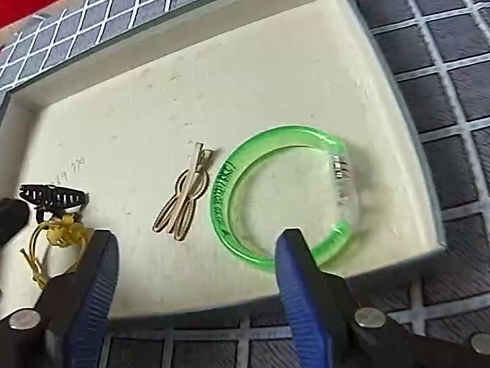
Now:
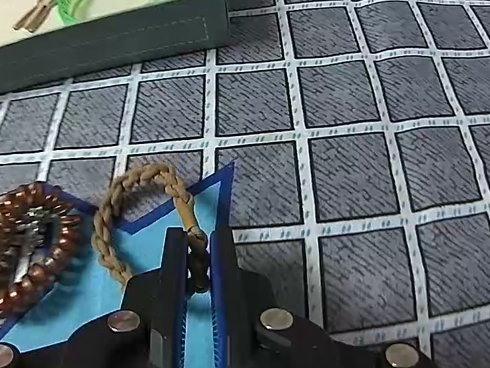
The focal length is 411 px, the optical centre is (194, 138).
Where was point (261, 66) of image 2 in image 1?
[473, 303]
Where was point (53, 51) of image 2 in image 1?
[228, 313]
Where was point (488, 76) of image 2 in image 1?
out of view
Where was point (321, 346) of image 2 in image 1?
on the gripper
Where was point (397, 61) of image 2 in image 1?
out of view
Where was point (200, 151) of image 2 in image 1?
out of view
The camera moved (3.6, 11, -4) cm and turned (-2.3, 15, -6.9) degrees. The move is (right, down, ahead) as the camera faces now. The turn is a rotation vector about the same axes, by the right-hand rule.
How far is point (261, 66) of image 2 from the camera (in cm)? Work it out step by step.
Same point in image 1: (473, 303)
Lens distortion: too large to triangulate
Depth by eye ≈ 19.9 cm
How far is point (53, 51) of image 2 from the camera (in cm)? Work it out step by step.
Same point in image 1: (228, 313)
Lens distortion: too large to triangulate
Depth by eye ≈ 20.0 cm
